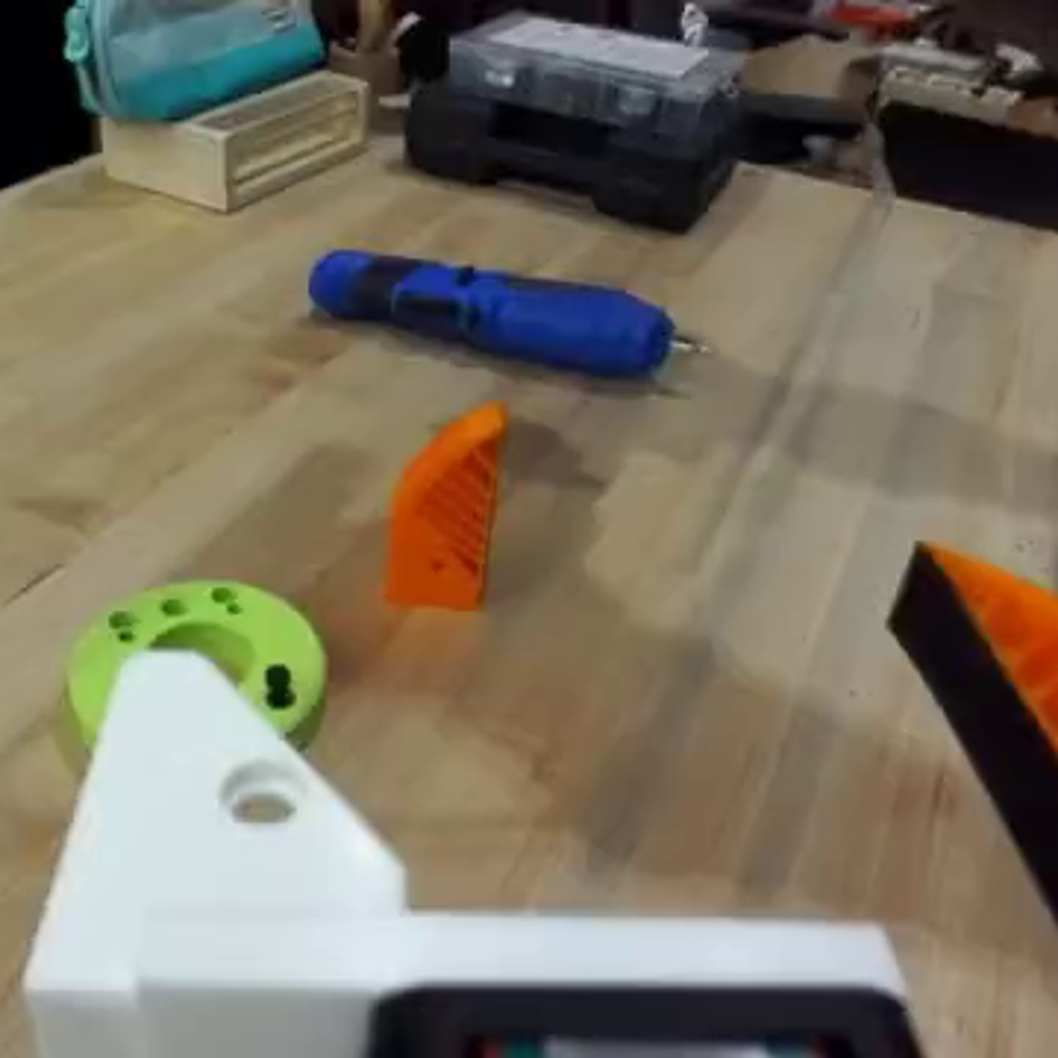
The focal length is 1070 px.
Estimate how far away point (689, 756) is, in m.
0.380
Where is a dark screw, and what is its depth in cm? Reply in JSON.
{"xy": [280, 695], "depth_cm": 36.4}
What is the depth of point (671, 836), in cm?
35.2
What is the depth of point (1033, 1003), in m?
0.314
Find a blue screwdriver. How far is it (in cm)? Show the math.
Location: (536, 321)
Edge pixels: (309, 282), (695, 347)
Apparent size = sqrt((695 - 309)^2 + (347 - 282)^2) = 391 px
Real size ≈ 23.0 cm
Depth = focal length * real size / apparent size = 1070 * 23.0 / 391 = 62.9 cm
